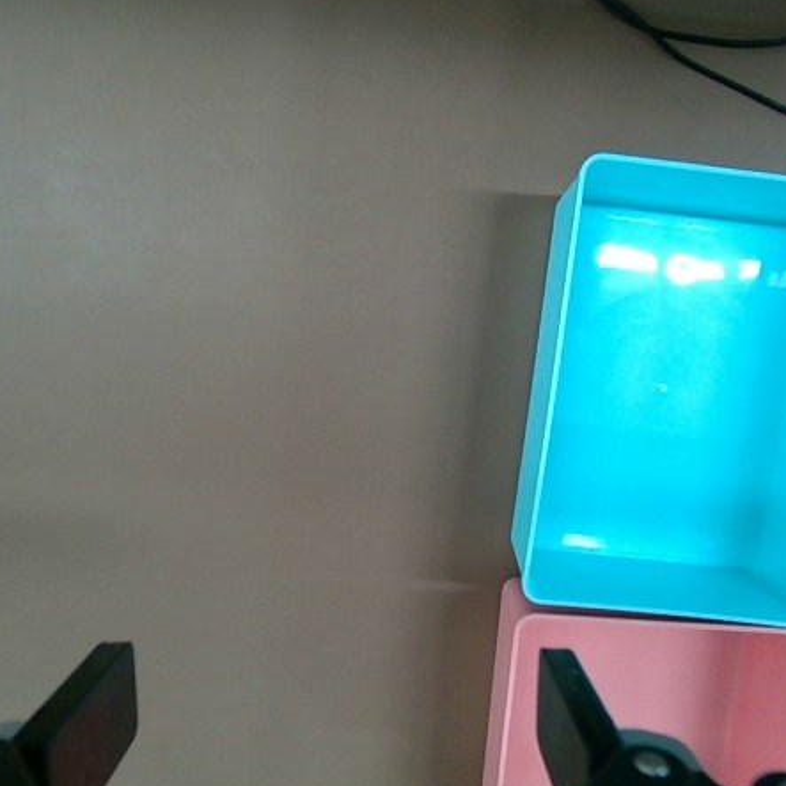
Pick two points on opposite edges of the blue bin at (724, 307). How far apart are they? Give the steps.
Physical size: about 32.5 cm
Edges: (684, 614), (744, 171)
Size in the image = sqrt((744 - 684)^2 + (614 - 171)^2) = 447 px
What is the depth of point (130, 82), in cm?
55.3
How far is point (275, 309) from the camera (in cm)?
57.6
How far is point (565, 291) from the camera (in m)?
0.484
